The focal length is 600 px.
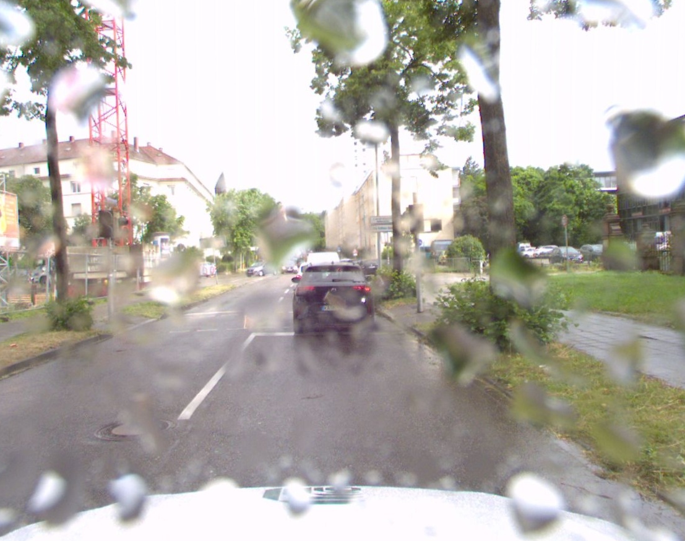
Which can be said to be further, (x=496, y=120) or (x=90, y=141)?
(x=90, y=141)

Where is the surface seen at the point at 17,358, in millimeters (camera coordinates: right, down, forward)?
(-5480, 1449, 9710)

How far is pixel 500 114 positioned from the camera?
9487 mm

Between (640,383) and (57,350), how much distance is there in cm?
965

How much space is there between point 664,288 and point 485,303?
34.4ft

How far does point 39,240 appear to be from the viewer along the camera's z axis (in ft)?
167

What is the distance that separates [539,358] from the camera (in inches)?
326

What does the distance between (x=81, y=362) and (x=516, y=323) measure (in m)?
9.42

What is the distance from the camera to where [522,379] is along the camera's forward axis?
279 inches

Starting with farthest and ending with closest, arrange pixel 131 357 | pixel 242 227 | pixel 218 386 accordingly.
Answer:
pixel 242 227 → pixel 131 357 → pixel 218 386

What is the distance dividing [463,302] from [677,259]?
64.1ft

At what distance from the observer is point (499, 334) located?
8997 millimetres

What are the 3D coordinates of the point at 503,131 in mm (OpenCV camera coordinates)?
(2473, -2157, 9555)

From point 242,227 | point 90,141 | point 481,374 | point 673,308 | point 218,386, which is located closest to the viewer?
point 218,386

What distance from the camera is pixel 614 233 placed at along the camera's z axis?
3076 centimetres

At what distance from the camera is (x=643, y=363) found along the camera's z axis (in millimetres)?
7430

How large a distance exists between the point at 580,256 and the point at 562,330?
40.9 meters

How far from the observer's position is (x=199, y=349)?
11.0m

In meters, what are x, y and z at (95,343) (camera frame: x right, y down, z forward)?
(-5.31, 1.53, 12.48)

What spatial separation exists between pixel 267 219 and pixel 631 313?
219 feet

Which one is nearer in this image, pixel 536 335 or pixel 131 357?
pixel 536 335

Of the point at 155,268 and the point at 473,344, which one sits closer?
the point at 473,344

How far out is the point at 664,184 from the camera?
82061 mm
